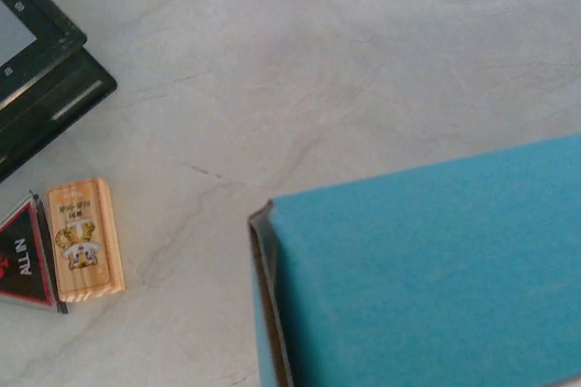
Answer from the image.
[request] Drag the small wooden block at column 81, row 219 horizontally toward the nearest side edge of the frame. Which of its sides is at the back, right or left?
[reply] right
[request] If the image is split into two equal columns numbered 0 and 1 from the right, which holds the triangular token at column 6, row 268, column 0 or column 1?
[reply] column 1
